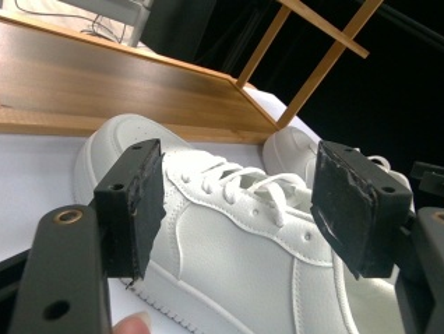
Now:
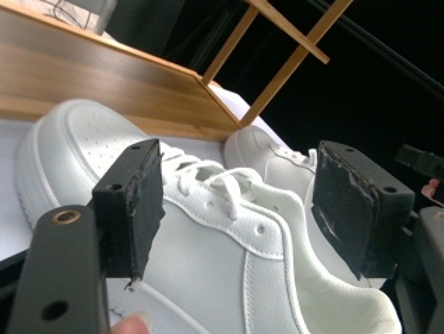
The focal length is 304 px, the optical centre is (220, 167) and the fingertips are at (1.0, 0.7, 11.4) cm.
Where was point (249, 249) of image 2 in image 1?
[297, 256]
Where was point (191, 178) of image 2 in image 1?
[236, 186]
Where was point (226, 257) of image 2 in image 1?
[274, 264]
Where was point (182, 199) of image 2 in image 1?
[228, 207]
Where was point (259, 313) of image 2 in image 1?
[309, 319]
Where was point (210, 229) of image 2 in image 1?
[256, 236]
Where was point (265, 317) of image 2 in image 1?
[316, 323]
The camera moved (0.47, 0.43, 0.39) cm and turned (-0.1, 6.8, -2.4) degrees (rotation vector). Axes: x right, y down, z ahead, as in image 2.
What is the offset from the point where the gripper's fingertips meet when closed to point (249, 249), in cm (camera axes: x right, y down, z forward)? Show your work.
In image 1: (297, 256)
Lens distortion: small
Without the rotation = (297, 256) rotated by (0.1, -6.8, 2.4) degrees = (256, 256)
Parallax in x = 256 - 249 = 7 px, too small to triangulate
Depth by eye ≈ 15.2 cm
Right of the camera = (x - centre x) × depth / focal length = (249 - 220) × 15.2 / 304 = 1.4 cm
Down from the camera = (y - centre y) × depth / focal length = (249 - 167) × 15.2 / 304 = 4.1 cm
Offset = (right, down, depth) - fingertips = (1.4, 4.1, 15.2) - (1.0, 0.7, 11.4) = (0.4, 3.4, 3.8) cm
Is that point where the fingertips would close? no
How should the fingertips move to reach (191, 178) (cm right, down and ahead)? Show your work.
In image 1: (236, 186)
Lens distortion: small
Without the rotation = (236, 186) rotated by (0.1, -6.8, 2.4) degrees = (199, 185)
Parallax in x = 199 - 191 = 8 px, too small to triangulate
Depth by eye ≈ 17.5 cm
Right of the camera = (x - centre x) × depth / focal length = (191 - 220) × 17.5 / 304 = -1.7 cm
Down from the camera = (y - centre y) × depth / focal length = (178 - 167) × 17.5 / 304 = 0.6 cm
Offset = (right, down, depth) - fingertips = (-1.7, 0.6, 17.5) - (1.0, 0.7, 11.4) = (-2.7, -0.1, 6.1) cm
Is that point where the fingertips would close? no
